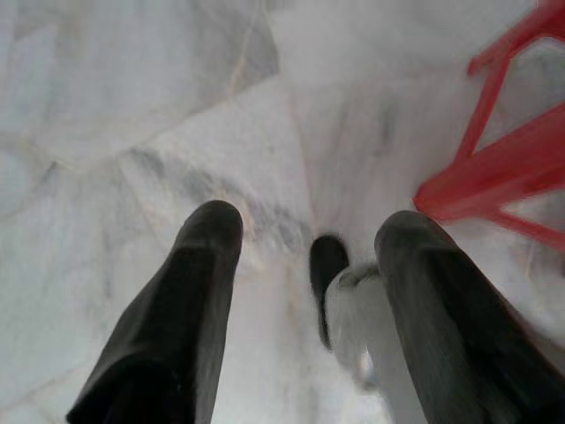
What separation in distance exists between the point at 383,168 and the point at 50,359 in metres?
0.703

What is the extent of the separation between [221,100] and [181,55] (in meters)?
0.128

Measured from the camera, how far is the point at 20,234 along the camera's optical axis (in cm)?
67.1

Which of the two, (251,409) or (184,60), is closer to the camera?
(251,409)

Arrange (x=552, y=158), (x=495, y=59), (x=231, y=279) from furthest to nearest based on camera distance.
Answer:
(x=495, y=59)
(x=552, y=158)
(x=231, y=279)

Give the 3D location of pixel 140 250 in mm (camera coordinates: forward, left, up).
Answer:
(658, 268, -69)

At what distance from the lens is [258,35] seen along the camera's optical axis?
27.77 inches

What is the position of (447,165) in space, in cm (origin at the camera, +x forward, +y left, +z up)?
(65.4, -29.9, 8.8)

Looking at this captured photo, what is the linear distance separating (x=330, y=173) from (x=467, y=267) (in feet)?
1.957

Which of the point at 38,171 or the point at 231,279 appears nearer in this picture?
the point at 231,279

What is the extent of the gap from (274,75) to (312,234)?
0.319 meters

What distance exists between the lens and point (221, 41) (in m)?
0.705

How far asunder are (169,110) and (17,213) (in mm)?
353

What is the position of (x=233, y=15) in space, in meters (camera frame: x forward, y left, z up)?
(0.713, 0.105, 0.401)

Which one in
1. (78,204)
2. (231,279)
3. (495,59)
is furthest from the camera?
(78,204)

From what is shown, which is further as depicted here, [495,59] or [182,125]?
[182,125]

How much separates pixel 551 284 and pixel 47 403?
0.927 m

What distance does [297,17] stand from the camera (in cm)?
70.9

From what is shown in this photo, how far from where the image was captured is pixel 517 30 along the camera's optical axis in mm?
543

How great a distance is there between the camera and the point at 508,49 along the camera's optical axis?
1.789 ft

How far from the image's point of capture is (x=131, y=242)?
2.166ft

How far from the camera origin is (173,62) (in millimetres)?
703

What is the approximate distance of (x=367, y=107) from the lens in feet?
2.217
